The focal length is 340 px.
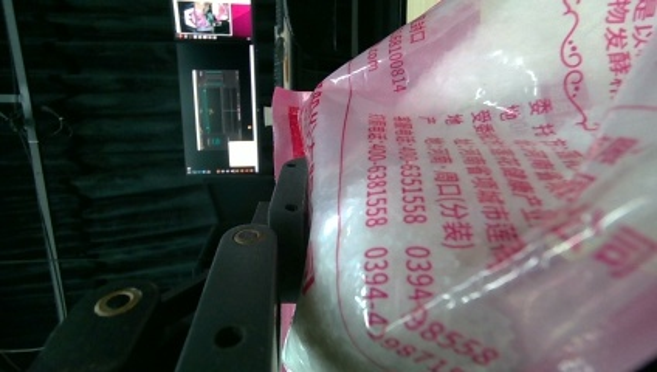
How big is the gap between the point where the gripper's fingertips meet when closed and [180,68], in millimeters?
2251

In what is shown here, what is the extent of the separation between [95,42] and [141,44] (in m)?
0.333

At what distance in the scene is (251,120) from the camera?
2119 millimetres

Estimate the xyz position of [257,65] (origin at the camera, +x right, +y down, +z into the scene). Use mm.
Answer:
(-440, -750, 2091)

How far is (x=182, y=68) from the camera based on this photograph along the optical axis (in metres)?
2.041

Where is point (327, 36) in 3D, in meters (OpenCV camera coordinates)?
(-0.004, -0.632, 1.415)

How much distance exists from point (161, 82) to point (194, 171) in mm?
878

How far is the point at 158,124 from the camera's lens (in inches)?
102.07

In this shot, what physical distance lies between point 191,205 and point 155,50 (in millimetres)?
1203

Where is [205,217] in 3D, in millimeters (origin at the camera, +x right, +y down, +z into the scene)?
(-1004, 256, 2737)

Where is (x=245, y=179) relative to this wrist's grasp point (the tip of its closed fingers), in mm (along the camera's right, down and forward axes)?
(-549, -49, 2075)

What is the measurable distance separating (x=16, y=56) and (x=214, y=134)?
66.89 inches

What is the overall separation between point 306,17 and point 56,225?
2.696m

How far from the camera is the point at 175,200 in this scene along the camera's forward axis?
8.871 feet

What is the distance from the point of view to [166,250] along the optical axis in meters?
2.766

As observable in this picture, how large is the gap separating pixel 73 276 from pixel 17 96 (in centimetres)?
146.2

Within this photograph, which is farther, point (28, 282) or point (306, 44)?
point (28, 282)

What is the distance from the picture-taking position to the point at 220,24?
6.619 ft

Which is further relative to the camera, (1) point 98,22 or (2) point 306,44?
(1) point 98,22

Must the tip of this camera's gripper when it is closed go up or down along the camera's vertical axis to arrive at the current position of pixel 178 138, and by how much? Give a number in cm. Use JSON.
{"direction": "up", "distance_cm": 37.4}

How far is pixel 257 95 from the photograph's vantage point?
2115mm

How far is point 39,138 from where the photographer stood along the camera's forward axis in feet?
8.404

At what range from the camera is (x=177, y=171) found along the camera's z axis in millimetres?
2664
